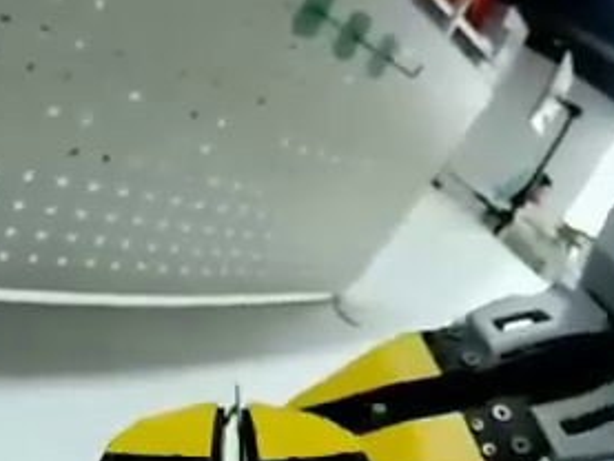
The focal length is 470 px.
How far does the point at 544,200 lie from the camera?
4887 mm

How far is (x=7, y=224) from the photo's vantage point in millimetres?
293

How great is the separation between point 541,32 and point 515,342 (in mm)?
5529

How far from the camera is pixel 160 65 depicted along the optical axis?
0.29 m

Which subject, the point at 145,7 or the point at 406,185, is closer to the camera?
the point at 145,7

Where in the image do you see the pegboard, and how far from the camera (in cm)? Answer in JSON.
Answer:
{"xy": [43, 63], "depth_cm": 23.6}

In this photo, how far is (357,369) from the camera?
0.449 feet

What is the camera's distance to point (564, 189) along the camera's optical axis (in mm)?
4806

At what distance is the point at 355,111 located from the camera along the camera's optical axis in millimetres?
441

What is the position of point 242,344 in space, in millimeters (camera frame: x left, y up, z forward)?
(66, -122, 491)

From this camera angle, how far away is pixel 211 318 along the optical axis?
494 mm

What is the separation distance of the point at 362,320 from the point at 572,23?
465.3 centimetres

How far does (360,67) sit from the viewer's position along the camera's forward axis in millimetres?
403

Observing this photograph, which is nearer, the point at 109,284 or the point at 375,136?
the point at 109,284

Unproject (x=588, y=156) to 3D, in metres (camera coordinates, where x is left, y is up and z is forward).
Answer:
(-3.286, 0.744, 4.694)

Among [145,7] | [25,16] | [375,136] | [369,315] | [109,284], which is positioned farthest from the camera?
[369,315]

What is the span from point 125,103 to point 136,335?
8.61 inches

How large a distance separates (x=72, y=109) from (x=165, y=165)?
0.09 meters
